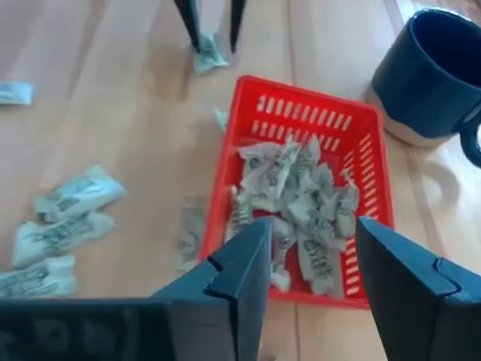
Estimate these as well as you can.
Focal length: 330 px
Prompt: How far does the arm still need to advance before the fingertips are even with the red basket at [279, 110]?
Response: ~158mm

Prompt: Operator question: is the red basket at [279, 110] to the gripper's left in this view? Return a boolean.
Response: True

